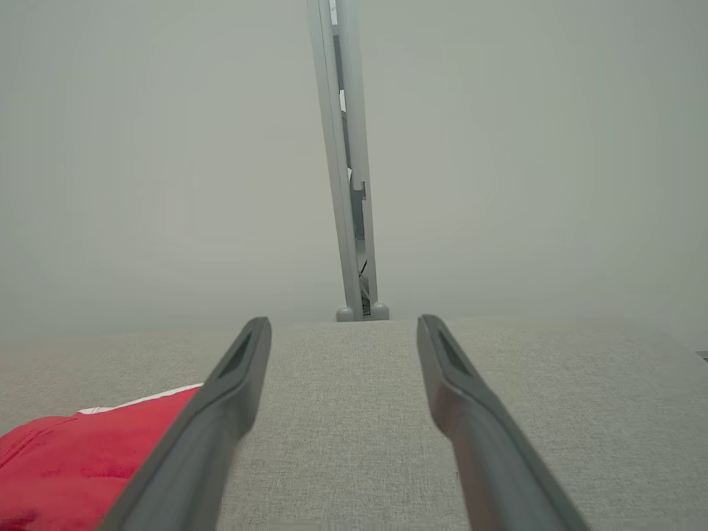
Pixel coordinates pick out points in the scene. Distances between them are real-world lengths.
The distance separating point x=446, y=453 and point x=485, y=492 is roughly 24 cm.
The distance between the lens and point x=485, y=492 is 6 cm.
Along the camera's viewing axis, the garment at x=52, y=472 is 22 cm out.
The distance separating point x=600, y=257 and the garment at x=52, y=472 is roughly 87 cm.
In the real scene, point x=142, y=321 and point x=582, y=374 are separated by 86 cm, point to point.
